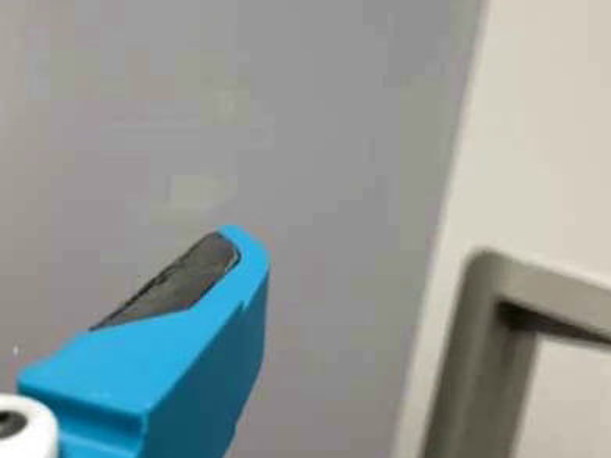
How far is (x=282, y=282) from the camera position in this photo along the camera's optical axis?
0.328m

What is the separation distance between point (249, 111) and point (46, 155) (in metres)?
0.090

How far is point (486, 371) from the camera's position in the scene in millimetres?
384

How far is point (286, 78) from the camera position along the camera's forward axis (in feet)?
1.001

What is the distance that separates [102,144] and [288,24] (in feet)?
0.316

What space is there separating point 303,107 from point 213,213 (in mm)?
62

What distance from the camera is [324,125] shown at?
12.27 inches

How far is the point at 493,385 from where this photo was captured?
0.390 meters

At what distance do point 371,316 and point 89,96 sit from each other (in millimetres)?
164

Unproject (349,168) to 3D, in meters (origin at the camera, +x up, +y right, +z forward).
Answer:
(0.027, 0.020, 0.317)

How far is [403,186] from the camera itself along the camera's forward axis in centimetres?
32.3

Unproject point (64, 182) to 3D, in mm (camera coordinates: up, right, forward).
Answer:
(20, -104, 298)

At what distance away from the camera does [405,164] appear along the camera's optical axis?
0.321 metres

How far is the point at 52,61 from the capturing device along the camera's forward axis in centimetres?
29.0

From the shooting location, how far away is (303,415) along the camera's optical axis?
35.4 cm

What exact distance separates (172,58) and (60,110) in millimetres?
53

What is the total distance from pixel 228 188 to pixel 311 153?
4.0 cm

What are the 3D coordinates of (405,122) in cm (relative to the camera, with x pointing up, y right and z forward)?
(4.8, 4.5, 31.7)
